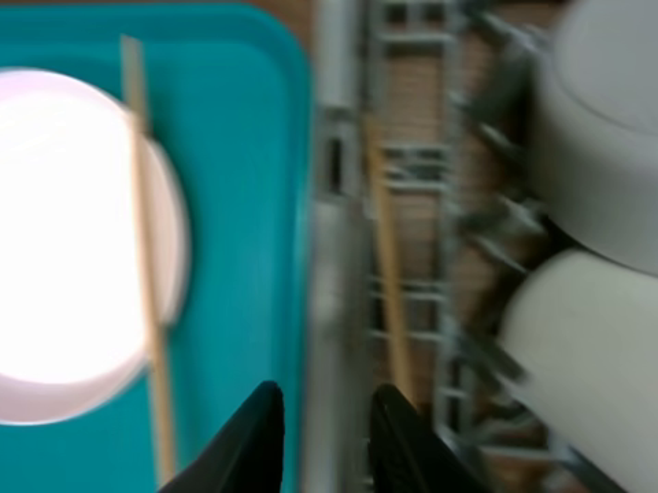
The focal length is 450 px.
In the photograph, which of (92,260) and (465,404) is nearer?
(465,404)

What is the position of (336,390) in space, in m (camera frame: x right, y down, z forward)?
(0.002, 0.043, 0.133)

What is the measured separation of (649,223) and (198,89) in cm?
21.4

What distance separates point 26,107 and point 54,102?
1.8 cm

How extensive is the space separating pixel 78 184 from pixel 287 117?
0.122 metres

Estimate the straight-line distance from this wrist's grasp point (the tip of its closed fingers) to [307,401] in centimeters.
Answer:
4.1

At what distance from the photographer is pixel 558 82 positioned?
138 millimetres

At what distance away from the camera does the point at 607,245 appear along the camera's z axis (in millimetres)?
146

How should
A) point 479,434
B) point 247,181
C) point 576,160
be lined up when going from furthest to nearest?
point 247,181 → point 479,434 → point 576,160

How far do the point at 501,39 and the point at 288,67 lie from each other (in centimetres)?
10.4

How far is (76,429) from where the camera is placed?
24.9 centimetres

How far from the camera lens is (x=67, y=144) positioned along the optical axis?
24.5 cm

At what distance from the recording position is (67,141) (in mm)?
245

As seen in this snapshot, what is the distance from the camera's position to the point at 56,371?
0.246 meters

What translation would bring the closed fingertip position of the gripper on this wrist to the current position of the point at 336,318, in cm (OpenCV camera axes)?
(0.3, -1.3, 3.7)

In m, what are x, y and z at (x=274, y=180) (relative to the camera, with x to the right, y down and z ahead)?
(-0.029, -0.035, 0.236)

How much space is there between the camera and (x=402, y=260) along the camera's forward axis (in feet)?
0.737

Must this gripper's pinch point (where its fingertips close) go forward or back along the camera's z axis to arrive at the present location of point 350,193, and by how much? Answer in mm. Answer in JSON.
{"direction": "forward", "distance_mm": 48}

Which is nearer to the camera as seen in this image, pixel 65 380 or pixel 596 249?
pixel 596 249

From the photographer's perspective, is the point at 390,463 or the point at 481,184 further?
the point at 481,184

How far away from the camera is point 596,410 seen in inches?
5.14

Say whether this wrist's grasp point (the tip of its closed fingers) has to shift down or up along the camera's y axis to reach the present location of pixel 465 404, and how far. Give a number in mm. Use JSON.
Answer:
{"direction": "down", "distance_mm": 40}

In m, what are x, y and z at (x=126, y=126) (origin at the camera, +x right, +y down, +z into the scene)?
(-0.107, -0.063, 0.233)

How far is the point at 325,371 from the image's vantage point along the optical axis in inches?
5.21

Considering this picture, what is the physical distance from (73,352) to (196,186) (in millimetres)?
115

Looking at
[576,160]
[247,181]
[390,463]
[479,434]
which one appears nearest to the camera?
[390,463]

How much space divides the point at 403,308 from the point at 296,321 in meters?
0.053
